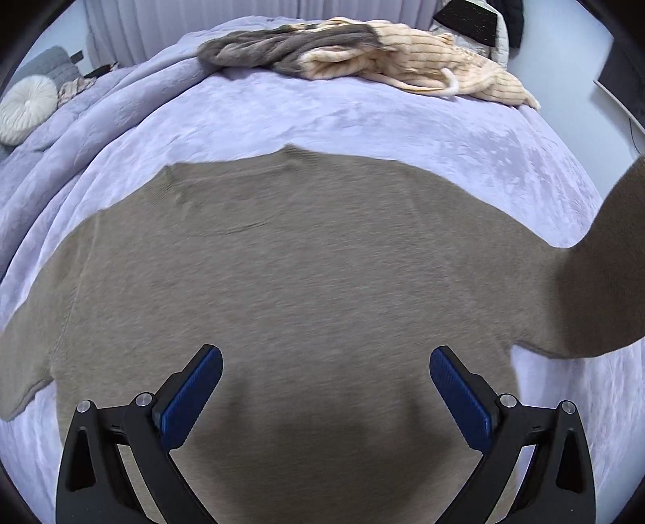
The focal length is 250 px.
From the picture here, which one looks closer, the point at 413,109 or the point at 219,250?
the point at 219,250

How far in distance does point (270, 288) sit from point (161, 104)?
0.464 metres

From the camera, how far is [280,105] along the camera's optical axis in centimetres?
27.9

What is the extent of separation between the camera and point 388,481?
4.62 inches

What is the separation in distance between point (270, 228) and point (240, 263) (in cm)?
3.8

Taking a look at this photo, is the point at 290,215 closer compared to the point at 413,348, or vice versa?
the point at 413,348

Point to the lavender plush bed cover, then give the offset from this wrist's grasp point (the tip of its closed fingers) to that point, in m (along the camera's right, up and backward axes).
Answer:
(363,117), offset (0.048, 0.227, -0.126)

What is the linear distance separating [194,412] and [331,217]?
0.554 feet

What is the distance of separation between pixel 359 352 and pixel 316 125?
247mm

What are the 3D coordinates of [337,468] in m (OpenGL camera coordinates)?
(0.008, -0.122, -0.123)

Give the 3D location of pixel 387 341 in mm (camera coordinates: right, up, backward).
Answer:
(43, -45, -160)

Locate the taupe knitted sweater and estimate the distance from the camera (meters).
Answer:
(302, 262), 0.184 meters

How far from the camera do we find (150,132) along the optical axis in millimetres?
262

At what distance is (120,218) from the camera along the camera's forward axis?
0.192 metres

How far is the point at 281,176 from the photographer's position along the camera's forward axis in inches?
8.58

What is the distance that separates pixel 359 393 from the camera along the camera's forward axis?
0.145m

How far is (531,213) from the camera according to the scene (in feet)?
0.748

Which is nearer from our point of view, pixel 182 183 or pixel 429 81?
pixel 182 183

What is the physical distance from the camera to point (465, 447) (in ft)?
0.405
